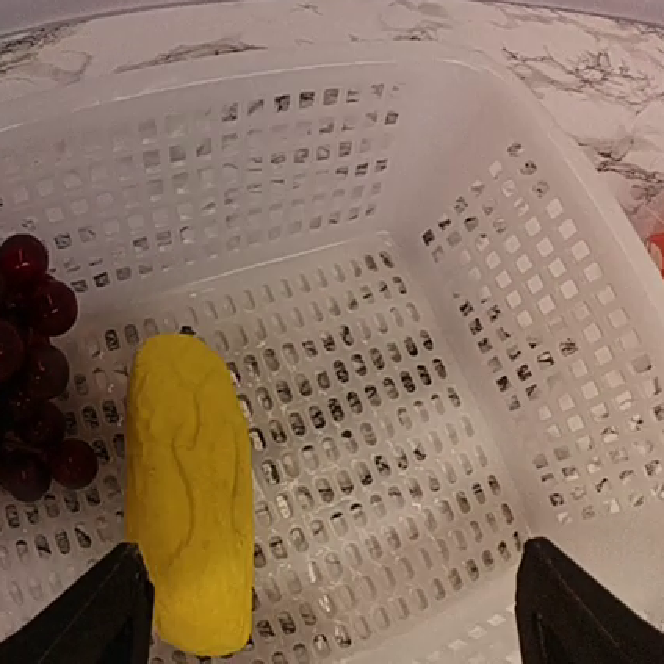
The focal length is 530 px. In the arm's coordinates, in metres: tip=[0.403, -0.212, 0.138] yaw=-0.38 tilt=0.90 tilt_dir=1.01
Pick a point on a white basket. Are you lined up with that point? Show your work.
White basket: pixel (448, 328)
Where the gripper would land, going straight down: (266, 554)
Offset right in the picture ≈ 0.090 m
Offset up in the picture ≈ 0.109 m
Picture right, in the arm's axes = (cos(yaw), sin(yaw)) = (cos(-0.38), sin(-0.38)) = (0.929, -0.371)
Picture up, in the arm's axes = (-sin(yaw), cos(yaw)) = (0.371, 0.929)
Move = offset right × picture right + offset up × picture up = 0.090 × (0.929, -0.371) + 0.109 × (0.371, 0.929) = (0.124, 0.068) m
Target = tip + move = (0.403, -0.212) + (0.124, 0.068) = (0.527, -0.144) m
Distance to move = √(0.124² + 0.068²) = 0.141 m
Lined up (within 0.02 m)? 0.141 ≥ 0.02, so no
